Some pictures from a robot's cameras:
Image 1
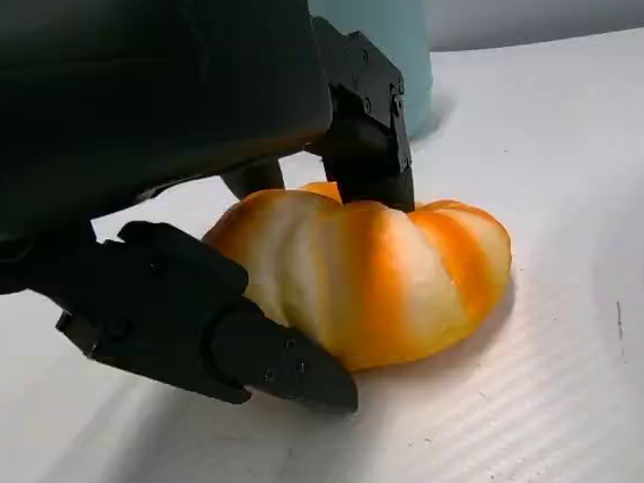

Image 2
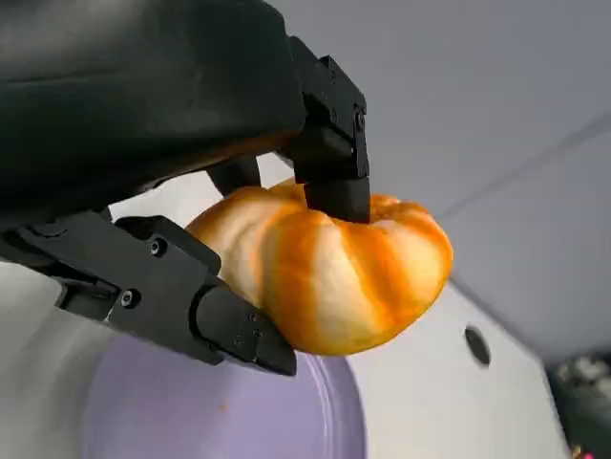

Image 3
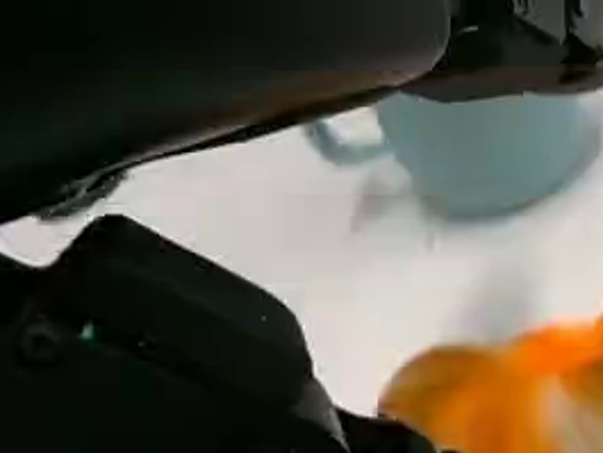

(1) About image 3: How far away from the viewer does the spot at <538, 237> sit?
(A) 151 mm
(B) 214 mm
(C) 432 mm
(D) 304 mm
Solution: D
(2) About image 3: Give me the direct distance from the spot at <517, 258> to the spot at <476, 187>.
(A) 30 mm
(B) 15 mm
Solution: A
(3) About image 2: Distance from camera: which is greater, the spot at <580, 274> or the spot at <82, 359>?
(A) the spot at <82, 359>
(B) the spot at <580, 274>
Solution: B
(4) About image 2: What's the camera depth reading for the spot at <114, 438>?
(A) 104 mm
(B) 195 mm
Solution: B
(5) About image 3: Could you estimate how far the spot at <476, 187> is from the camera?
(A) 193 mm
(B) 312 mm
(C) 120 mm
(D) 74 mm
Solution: B
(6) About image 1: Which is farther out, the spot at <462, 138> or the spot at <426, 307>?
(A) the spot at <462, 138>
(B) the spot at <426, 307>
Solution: A
